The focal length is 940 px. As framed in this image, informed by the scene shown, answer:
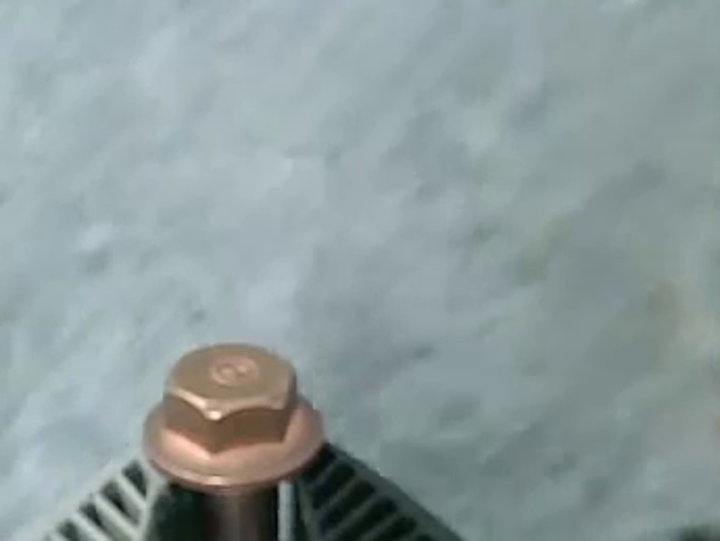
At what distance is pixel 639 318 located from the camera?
18.3cm

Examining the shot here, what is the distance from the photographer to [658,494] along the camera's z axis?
172 millimetres

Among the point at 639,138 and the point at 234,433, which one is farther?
the point at 639,138

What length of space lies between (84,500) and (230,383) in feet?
0.071

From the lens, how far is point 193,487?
0.355 ft

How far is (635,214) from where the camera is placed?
0.624 ft

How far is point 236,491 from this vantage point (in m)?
0.108

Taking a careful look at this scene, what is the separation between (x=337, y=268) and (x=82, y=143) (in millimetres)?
56

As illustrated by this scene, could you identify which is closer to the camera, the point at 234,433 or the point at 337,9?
the point at 234,433

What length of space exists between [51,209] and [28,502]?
0.056 meters

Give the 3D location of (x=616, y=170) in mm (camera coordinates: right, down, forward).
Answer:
(51, -20, 194)

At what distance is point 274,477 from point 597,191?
0.108 metres

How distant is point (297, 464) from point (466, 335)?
7.4 cm

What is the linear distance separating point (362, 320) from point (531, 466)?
0.041 metres

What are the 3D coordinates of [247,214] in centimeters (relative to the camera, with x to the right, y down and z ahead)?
(-2.2, -1.1, 18.3)

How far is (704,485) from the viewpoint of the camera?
0.174m

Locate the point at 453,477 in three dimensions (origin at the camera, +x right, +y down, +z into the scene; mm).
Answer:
(17, 38, 171)

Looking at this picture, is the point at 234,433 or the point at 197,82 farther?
the point at 197,82

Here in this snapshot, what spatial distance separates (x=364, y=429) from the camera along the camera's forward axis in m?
0.172

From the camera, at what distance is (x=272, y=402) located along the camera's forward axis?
0.109 metres

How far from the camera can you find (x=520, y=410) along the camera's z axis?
17.5cm
